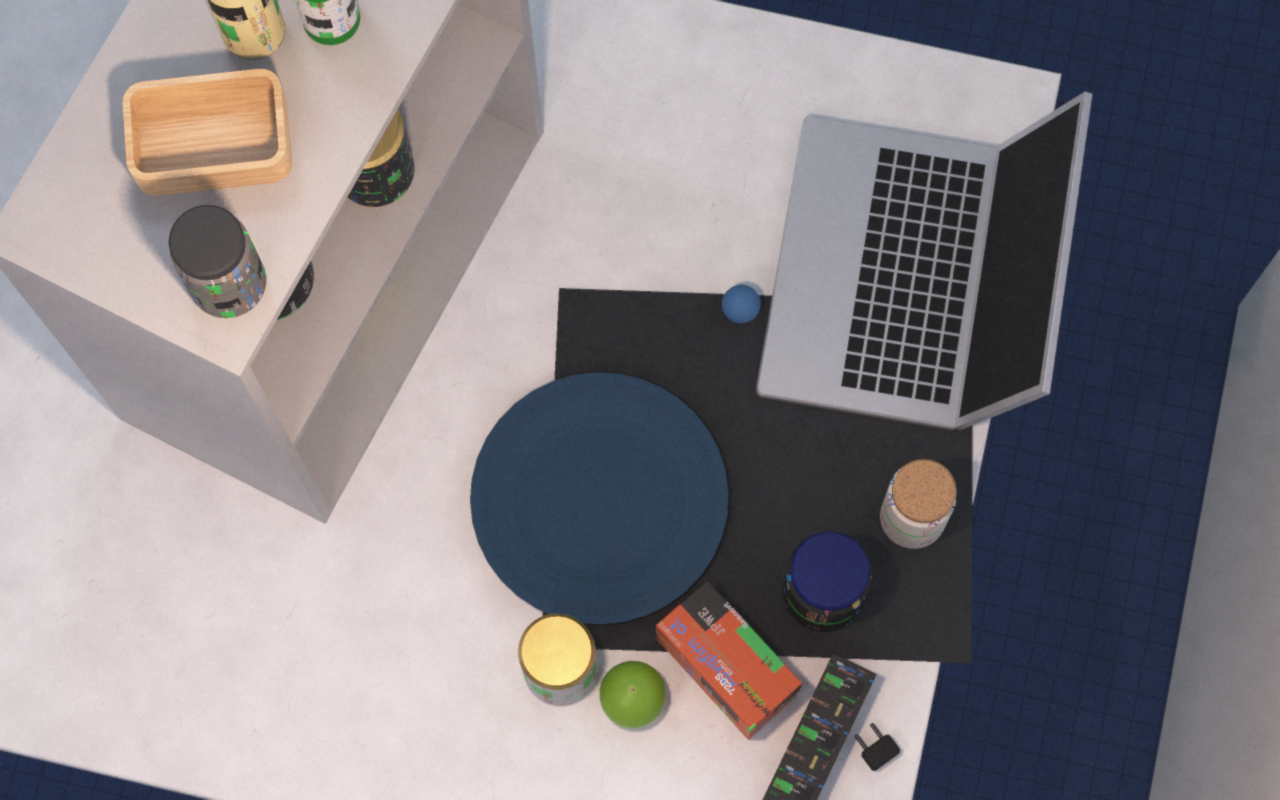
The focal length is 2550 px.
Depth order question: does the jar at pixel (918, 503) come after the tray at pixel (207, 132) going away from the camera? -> yes
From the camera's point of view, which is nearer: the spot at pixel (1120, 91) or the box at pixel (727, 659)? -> box at pixel (727, 659)
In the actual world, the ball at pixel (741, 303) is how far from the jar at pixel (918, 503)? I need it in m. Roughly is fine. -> 0.3
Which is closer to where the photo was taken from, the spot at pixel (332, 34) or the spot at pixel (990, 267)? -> spot at pixel (332, 34)
